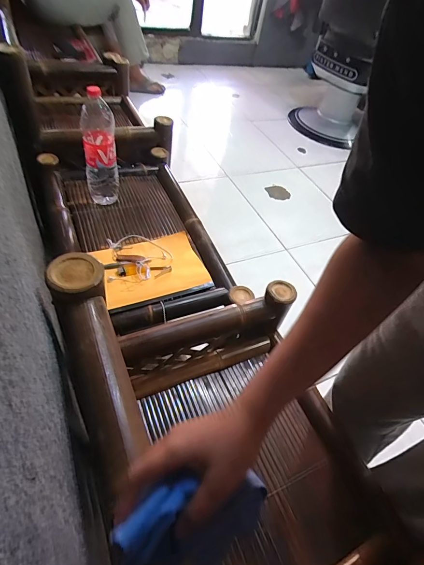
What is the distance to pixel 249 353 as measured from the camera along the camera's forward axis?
83.2 centimetres

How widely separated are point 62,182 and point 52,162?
75 mm

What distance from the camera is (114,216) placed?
99.6 cm

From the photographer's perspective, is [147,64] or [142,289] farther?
[147,64]

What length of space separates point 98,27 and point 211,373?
2.106 meters

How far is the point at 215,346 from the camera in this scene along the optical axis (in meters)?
0.871

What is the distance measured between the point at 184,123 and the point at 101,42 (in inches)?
24.94

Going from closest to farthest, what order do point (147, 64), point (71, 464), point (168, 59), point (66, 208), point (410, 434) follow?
1. point (71, 464)
2. point (410, 434)
3. point (66, 208)
4. point (147, 64)
5. point (168, 59)

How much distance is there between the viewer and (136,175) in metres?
1.164

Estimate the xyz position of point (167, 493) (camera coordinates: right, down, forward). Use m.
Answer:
(-0.038, 0.177, 0.285)

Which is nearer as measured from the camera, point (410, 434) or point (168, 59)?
point (410, 434)

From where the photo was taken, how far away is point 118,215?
1.002 metres

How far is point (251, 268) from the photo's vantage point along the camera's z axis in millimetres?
1476

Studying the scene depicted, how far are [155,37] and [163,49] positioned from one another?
96 millimetres

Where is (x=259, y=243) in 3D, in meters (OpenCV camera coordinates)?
(0.215, -0.177, 1.542)

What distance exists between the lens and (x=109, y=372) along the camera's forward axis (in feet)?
1.347

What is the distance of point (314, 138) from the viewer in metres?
2.350

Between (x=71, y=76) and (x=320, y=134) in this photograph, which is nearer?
(x=71, y=76)

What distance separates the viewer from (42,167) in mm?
1010

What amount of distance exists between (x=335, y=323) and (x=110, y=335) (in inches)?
11.00

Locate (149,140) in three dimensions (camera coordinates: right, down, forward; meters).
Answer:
(-0.213, -0.485, 1.153)

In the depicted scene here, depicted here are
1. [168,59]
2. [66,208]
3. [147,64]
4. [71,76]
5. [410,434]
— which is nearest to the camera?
[410,434]

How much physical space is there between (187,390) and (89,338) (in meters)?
0.381
